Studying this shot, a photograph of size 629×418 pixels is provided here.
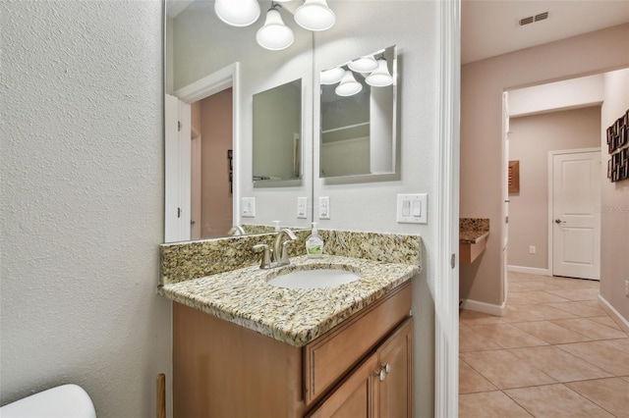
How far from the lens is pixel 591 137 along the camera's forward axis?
4.06 metres

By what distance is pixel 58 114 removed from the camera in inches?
26.1

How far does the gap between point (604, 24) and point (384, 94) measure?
2574 mm

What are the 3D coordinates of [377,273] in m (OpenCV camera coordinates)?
(0.24, 0.24, 1.06)

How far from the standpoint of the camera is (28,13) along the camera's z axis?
627mm

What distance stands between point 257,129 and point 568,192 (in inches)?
195

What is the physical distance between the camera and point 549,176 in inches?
170

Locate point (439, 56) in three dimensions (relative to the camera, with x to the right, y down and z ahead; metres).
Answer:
(0.51, -0.62, 1.15)

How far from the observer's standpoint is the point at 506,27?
242cm

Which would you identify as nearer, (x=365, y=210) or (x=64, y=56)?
(x=64, y=56)

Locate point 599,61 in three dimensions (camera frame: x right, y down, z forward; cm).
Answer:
(249, -129, 247)

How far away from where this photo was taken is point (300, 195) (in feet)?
5.03

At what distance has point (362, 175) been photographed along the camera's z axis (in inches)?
53.8

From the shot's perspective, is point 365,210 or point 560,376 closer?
point 365,210

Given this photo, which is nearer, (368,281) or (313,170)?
(368,281)

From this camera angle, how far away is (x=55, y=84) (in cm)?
66

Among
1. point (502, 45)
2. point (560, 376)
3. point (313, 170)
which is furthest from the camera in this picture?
point (502, 45)

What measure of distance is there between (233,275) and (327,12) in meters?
1.28

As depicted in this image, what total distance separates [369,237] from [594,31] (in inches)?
118

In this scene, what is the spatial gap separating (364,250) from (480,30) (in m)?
2.42

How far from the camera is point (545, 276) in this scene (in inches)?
171

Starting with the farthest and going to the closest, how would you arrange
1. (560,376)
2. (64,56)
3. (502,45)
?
(502,45) > (560,376) > (64,56)

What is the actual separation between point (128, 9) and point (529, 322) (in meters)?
3.60
